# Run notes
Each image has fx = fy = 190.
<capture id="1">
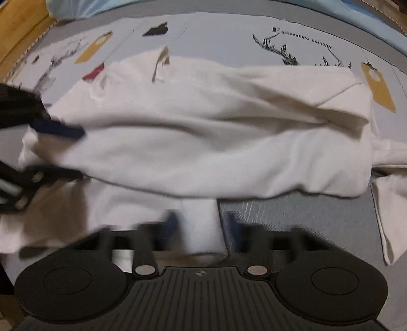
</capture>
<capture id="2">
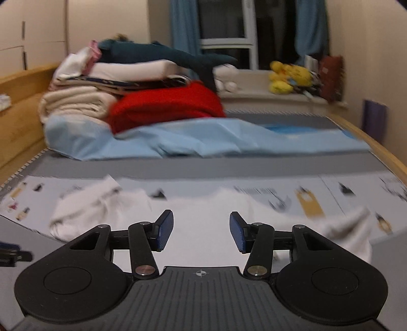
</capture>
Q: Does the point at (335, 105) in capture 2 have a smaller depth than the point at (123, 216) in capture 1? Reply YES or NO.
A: NO
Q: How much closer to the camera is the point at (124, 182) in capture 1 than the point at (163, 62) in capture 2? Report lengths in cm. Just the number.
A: 65.0
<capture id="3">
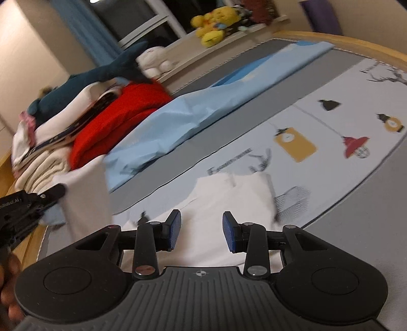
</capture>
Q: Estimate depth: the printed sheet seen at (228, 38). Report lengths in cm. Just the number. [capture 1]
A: 25.6
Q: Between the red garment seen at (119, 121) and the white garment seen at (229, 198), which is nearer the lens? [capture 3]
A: white garment
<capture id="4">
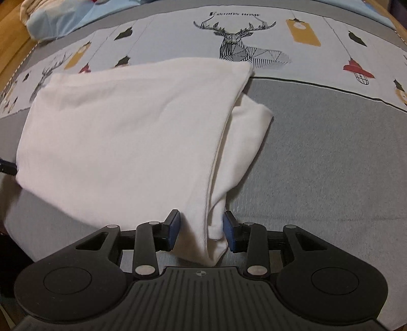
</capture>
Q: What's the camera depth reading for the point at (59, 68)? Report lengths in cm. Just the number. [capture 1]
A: 33.2
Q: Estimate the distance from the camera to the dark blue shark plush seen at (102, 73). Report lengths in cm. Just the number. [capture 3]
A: 75.1
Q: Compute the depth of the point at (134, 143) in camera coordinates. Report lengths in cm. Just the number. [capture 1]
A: 14.3
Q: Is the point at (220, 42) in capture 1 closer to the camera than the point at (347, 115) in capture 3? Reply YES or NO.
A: YES
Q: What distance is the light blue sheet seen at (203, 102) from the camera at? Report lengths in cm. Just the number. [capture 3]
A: 64.7
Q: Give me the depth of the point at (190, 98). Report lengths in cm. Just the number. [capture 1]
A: 14.3
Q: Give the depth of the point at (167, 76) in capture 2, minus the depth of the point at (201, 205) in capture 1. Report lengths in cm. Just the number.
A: 70.2
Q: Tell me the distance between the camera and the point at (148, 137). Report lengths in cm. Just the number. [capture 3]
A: 70.1
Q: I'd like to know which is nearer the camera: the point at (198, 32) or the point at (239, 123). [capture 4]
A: point at (239, 123)
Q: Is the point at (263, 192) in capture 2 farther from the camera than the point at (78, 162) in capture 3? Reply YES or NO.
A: NO
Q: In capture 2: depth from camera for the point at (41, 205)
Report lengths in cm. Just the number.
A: 52.0
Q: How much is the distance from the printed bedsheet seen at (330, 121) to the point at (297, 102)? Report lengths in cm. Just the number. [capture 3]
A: 14.0
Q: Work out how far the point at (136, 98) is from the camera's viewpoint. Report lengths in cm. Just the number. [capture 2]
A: 81.4
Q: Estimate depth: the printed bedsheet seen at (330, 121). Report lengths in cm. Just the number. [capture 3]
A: 36.8
